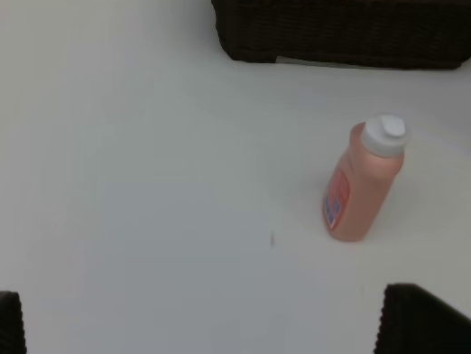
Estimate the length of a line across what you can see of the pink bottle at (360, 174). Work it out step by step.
Real size ~ 3.8 cm
Opposite edges: (337, 165), (390, 187)
Size in the image = sqrt((390 - 337)**2 + (187 - 165)**2) = 57 px
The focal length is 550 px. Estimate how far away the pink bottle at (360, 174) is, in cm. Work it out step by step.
Distance = focal length * real size / size in the image = 550 * 3.8 / 57 = 36.7 cm
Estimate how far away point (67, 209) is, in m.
0.43
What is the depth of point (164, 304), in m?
0.38
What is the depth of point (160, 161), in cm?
45.7
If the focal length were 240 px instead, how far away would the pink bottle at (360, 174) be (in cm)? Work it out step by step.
Distance = focal length * real size / size in the image = 240 * 3.8 / 57 = 16.0 cm
